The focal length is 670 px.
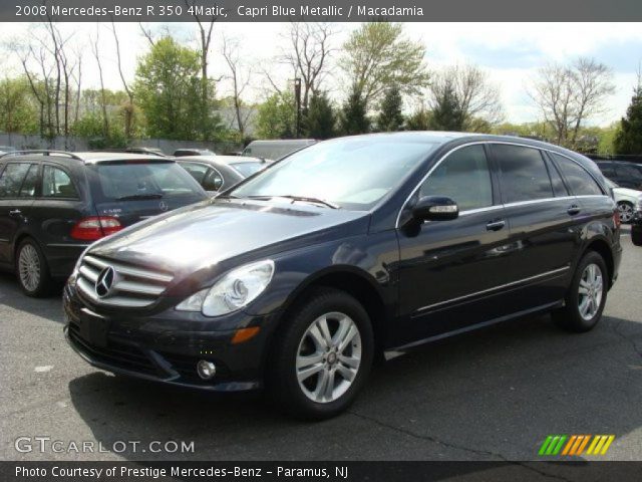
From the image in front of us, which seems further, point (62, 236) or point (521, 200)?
point (62, 236)

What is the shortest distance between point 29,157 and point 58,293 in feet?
5.51

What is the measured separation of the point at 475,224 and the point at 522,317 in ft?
3.33

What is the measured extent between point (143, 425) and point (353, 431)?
1166 millimetres

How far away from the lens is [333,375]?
3.84 metres

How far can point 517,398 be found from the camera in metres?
4.30

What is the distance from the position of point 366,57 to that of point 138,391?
2079 inches

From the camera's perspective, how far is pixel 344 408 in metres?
3.88

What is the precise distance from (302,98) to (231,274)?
58.5 meters

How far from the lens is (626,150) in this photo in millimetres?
36531

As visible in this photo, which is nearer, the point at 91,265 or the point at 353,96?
the point at 91,265

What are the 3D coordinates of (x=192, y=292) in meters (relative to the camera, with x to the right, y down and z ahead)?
(-0.67, 0.27, 3.46)

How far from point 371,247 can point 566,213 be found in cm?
238

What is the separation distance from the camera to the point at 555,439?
3.69 m

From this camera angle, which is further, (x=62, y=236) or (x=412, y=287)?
(x=62, y=236)

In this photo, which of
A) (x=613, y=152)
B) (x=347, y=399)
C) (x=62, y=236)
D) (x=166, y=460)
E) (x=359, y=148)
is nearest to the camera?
(x=166, y=460)

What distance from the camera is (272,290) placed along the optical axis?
3.53m

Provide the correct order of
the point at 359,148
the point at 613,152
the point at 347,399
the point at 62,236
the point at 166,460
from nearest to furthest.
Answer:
the point at 166,460
the point at 347,399
the point at 359,148
the point at 62,236
the point at 613,152

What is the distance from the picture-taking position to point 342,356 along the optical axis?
12.7 ft

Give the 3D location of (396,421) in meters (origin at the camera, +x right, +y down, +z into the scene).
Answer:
(0.44, 1.04, 3.86)

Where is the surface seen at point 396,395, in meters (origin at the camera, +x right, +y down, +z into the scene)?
(0.49, 0.99, 4.29)

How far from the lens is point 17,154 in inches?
315

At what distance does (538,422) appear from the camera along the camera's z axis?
3.91 m
